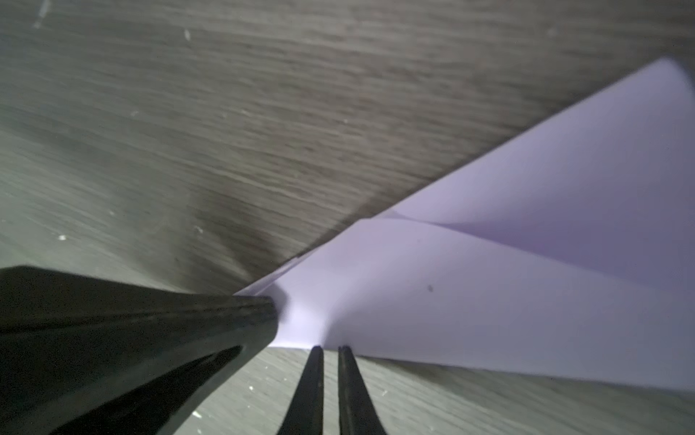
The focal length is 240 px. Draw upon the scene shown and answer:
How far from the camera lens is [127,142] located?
0.364ft

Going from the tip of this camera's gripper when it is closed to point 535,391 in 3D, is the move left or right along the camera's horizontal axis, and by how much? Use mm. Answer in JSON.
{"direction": "right", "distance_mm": 67}

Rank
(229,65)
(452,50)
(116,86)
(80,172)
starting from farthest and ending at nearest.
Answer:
(80,172) > (116,86) > (229,65) > (452,50)

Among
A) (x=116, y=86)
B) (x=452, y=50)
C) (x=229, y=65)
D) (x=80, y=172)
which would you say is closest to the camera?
(x=452, y=50)

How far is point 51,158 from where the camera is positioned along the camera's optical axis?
0.442 ft

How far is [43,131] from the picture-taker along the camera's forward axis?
5.12 inches

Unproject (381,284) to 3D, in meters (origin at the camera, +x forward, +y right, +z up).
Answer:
(0.082, 0.017, -0.021)

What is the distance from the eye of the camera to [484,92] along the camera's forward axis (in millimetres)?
62

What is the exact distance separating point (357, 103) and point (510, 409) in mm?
108

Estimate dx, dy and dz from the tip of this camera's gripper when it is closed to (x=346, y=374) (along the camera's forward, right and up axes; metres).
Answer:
(-0.019, 0.006, 0.006)

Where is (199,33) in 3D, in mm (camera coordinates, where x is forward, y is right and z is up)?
(85, -46, 61)

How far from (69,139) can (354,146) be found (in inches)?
5.96

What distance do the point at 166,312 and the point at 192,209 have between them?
4.8 cm

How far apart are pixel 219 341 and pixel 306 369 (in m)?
0.030

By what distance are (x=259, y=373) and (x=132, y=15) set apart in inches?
6.07

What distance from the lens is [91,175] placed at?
0.416 feet

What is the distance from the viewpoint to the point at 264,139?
87mm

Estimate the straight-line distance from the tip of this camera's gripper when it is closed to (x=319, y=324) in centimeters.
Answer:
1.2

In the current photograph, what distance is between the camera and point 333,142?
0.079m

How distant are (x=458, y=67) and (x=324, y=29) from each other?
0.039 metres

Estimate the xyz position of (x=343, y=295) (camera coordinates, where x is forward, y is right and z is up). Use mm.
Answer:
(89, 4, -26)

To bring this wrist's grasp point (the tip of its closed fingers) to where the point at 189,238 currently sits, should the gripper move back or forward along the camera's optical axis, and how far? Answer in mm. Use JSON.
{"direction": "forward", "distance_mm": 20}

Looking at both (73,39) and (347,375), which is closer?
(347,375)

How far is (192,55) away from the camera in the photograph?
0.088m

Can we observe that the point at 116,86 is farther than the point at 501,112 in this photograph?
Yes

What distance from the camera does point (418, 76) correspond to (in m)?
0.066
